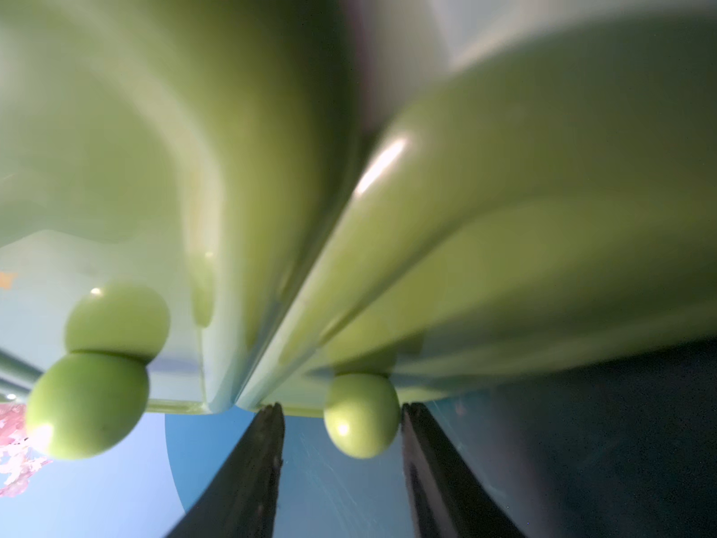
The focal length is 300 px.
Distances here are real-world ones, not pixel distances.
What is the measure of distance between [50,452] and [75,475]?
790 mm

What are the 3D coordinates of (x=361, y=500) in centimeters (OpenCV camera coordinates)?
(0.1, 11.1, 15.9)

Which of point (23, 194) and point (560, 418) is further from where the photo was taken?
point (560, 418)

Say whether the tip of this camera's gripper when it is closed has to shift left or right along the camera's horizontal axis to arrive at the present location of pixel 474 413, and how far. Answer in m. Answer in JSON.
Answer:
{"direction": "right", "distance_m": 0.041}

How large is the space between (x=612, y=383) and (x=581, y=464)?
0.75 inches

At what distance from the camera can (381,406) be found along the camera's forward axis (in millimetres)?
89

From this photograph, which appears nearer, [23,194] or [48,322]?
[23,194]

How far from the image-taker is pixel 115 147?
0.04 meters

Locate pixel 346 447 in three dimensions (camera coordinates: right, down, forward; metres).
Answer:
(-0.004, 0.049, 0.090)

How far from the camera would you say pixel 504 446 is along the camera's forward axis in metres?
0.09

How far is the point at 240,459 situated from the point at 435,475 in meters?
0.05

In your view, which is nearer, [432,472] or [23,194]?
[23,194]

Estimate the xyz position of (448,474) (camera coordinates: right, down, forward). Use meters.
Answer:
(0.022, 0.047, 0.078)

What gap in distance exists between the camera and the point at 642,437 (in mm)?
66

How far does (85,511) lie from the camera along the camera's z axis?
560 millimetres

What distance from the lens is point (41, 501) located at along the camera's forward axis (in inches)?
21.02

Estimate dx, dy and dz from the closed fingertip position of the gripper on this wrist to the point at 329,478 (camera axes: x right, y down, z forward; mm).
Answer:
(-16, 79, 103)

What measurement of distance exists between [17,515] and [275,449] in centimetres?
83.7

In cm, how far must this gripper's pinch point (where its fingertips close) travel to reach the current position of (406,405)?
2.0

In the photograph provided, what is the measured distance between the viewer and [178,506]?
624 millimetres

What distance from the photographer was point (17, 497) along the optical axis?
1.713 feet

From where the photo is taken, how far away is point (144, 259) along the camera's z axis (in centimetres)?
5.1

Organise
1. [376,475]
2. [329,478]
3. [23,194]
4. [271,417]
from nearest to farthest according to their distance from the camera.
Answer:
[23,194] → [271,417] → [376,475] → [329,478]

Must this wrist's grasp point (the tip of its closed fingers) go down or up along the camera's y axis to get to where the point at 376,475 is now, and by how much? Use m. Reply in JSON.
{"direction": "down", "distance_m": 0.045}

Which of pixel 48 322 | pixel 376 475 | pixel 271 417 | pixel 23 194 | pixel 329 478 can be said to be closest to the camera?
pixel 23 194

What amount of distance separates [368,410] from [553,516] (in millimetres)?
48

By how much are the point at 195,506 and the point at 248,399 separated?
0.06m
